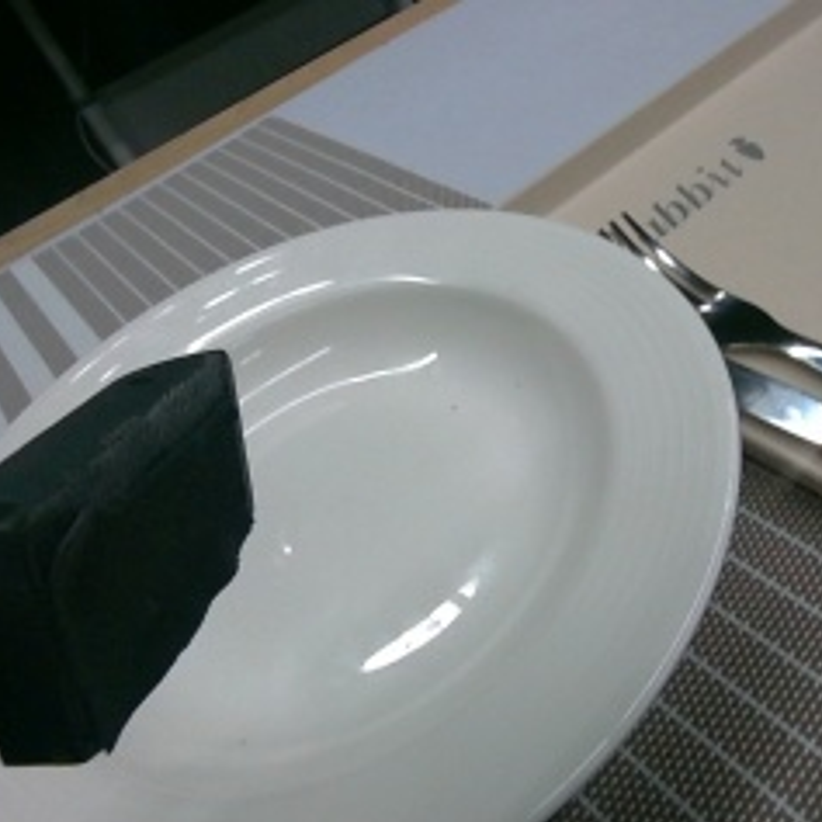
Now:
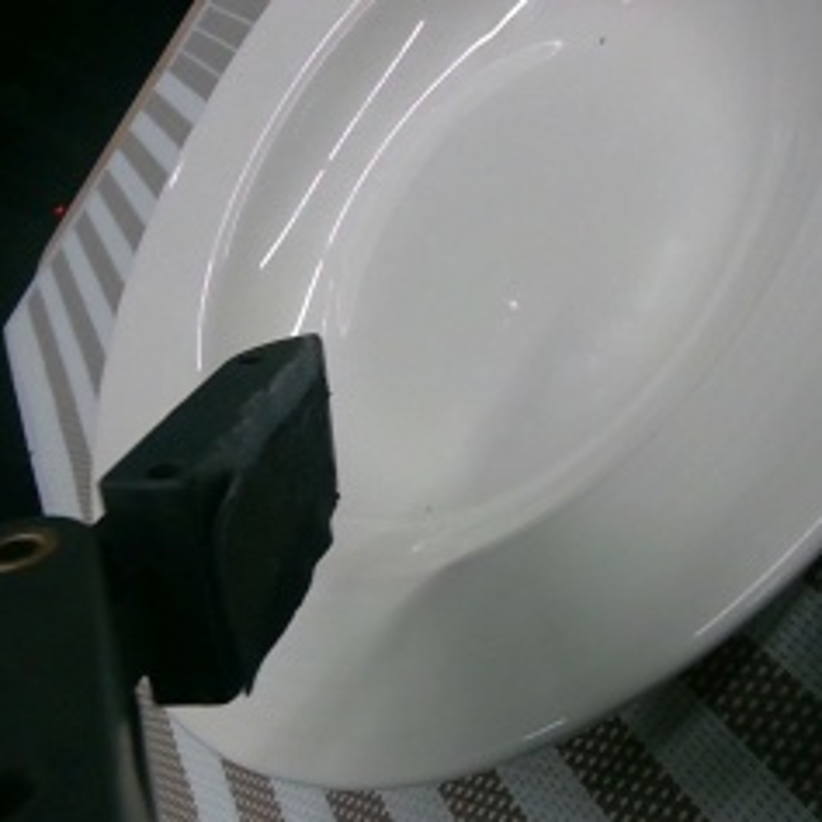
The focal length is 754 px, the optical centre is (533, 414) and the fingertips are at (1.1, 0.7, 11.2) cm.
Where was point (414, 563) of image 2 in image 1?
[221, 792]
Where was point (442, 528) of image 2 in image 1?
[253, 763]
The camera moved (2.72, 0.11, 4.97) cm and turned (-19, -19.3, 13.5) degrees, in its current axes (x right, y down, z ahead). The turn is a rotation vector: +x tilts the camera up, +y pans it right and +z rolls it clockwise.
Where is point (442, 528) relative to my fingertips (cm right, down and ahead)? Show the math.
Match in image 1: (253, 763)
Lens distortion: small
With the camera's turn undone = (253, 763) rotated by (19, 19.3, -13.5) degrees = (580, 501)
Parallax in x = 580 − 442 = 138 px
Pixels from centre = 580 − 533 = 47 px
Depth = (focal length × move right − pixels from centre × move ahead) ÷ parallax = (754 × 2.72 − 47 × 4.97) ÷ 138 = (2050.88 − 233.59) ÷ 138 = 1817.29 ÷ 138 = 13.2 cm
Right of the camera = (x − centre x) × depth ÷ focal length = (442 − 533) × 13.2 ÷ 754 = -1.6 cm
Down from the camera = (y − centre y) × depth ÷ focal length = (528 − 414) × 13.2 ÷ 754 = 2.0 cm
From the fingertips = (right, down, depth) − fingertips = (-1.6, 2.0, 13.2) − (1.1, 0.7, 11.2) = (-2.7, 1.3, 2.0) cm
Between the fingers? no
